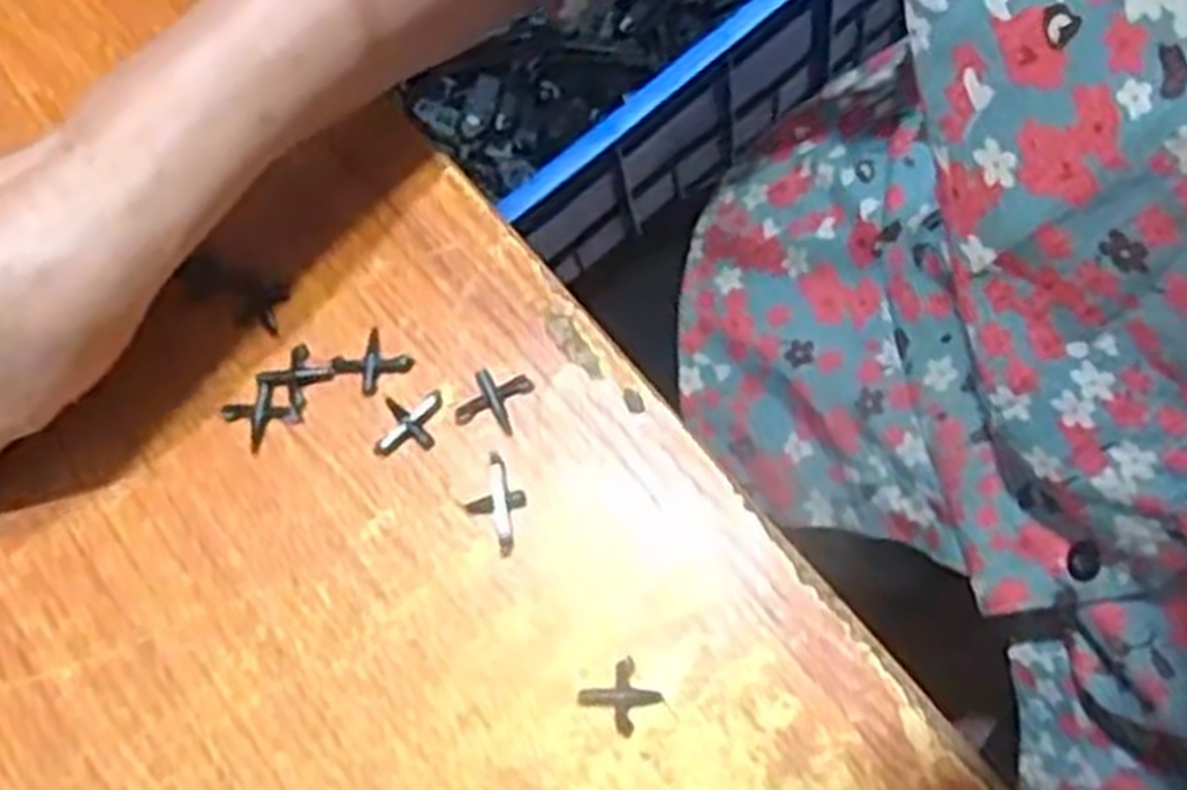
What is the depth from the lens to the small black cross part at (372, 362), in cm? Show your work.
Opposite edges: (330, 367), (413, 359)
Physical size parallel to the image plane ≈ 2.5 cm
Size in pixels = √((413 - 330)² + (367 - 359)²) = 83 px
Focal length ≈ 1190 px
Distance = focal length · physical size / size in pixels = 1190 · 2.5 / 83 = 35.8 cm
